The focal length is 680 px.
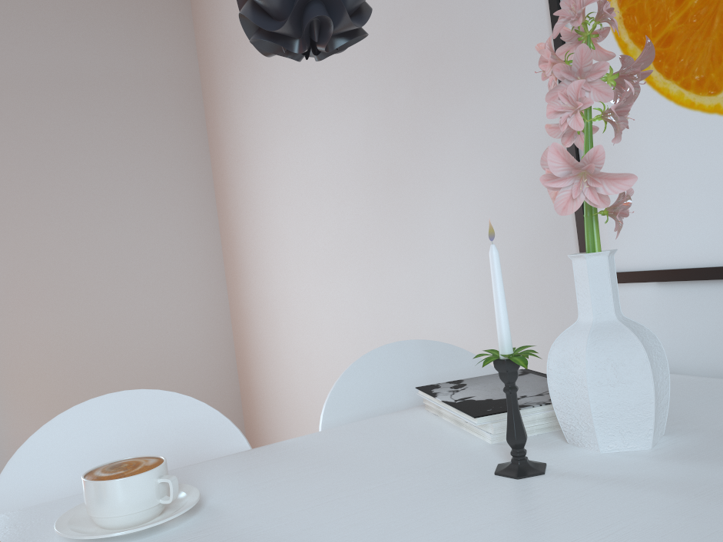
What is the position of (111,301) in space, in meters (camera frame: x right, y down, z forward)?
(-1.14, 0.14, 3.08)

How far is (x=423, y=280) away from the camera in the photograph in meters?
1.88

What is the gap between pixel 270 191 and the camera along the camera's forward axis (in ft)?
8.96

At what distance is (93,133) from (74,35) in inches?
17.5

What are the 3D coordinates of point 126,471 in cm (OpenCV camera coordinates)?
(-26, 22, 76)

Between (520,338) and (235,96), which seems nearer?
(520,338)

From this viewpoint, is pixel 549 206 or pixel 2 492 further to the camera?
pixel 549 206

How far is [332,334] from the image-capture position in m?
2.40

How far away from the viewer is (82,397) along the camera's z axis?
9.84ft

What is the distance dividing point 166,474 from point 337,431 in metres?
0.36

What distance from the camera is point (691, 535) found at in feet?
1.92

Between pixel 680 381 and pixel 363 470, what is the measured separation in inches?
23.5

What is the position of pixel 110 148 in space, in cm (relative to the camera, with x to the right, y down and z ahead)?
(-115, -56, 310)

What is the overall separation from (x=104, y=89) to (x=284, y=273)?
128cm

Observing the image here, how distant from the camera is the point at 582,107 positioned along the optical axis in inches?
31.0

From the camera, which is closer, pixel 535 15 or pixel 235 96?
pixel 535 15

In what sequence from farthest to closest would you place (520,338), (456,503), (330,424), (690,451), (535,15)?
(520,338), (535,15), (330,424), (690,451), (456,503)

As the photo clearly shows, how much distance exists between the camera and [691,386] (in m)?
1.10

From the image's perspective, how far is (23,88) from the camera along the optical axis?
294 centimetres

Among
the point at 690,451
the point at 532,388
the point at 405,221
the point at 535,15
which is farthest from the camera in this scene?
the point at 405,221

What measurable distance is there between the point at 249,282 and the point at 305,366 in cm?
61

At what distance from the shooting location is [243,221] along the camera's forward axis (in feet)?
9.96

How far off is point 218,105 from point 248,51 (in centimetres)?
45
